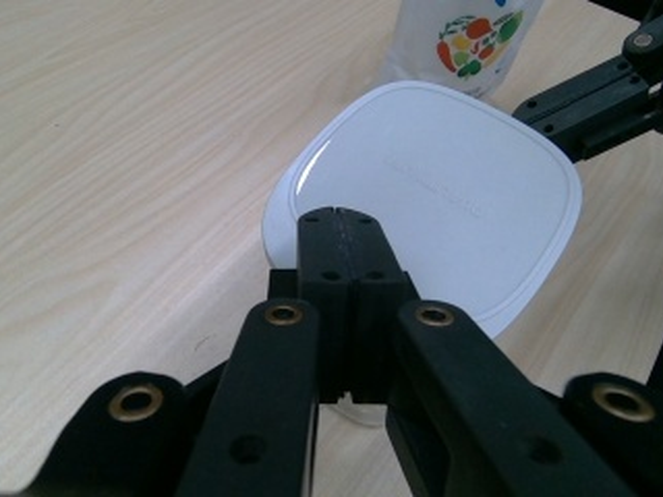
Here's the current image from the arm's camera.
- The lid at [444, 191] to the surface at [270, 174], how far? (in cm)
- About 17.7 centimeters
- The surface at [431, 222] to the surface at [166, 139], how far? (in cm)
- About 22.7 centimeters
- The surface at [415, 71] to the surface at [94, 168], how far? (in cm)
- About 21.1 centimeters
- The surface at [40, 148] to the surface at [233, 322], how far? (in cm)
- About 17.4 centimeters
